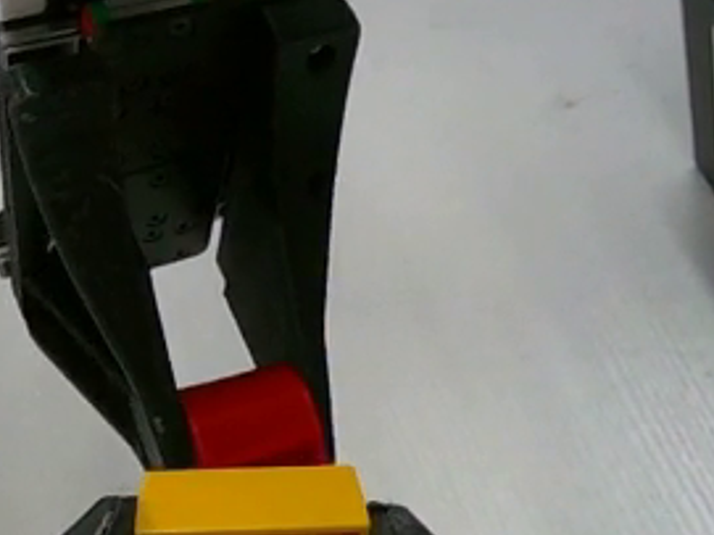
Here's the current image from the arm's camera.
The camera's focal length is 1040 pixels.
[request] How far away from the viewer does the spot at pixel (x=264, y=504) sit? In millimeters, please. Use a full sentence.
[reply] Measured from the camera, the spot at pixel (x=264, y=504) is 138 millimeters away.
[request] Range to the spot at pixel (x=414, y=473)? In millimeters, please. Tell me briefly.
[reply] The depth of the spot at pixel (x=414, y=473) is 466 millimeters.
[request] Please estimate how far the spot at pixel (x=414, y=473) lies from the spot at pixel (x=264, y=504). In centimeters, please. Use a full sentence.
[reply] The estimated distance from the spot at pixel (x=264, y=504) to the spot at pixel (x=414, y=473) is 33.5 centimeters.
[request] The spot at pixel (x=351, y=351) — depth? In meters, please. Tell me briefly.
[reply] The spot at pixel (x=351, y=351) sits 0.515 meters from the camera.
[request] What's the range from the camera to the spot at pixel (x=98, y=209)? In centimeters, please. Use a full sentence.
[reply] The spot at pixel (x=98, y=209) appears at a camera distance of 23.3 centimeters.
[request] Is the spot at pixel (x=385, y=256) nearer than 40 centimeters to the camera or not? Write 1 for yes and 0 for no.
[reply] 0
